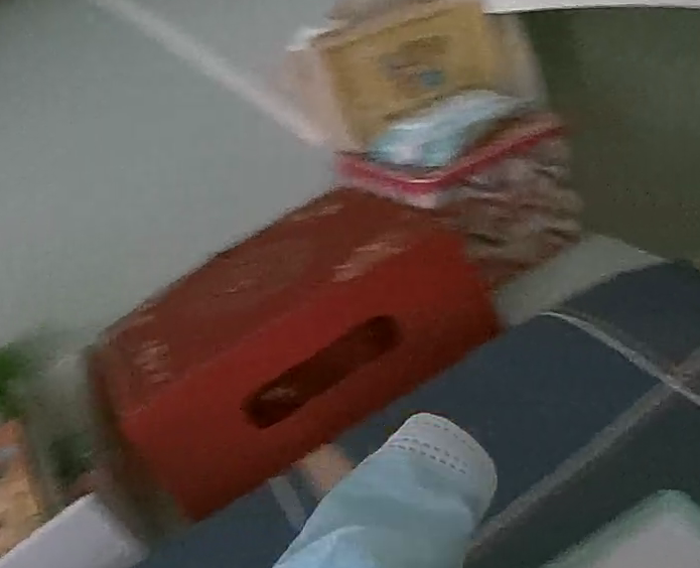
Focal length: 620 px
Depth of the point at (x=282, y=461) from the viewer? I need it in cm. 50.0 centimetres
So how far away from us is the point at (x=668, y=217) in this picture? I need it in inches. 40.7 inches
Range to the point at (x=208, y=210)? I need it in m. 0.718 metres
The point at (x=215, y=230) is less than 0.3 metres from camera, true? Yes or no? no
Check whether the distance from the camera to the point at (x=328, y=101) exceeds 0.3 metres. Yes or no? yes
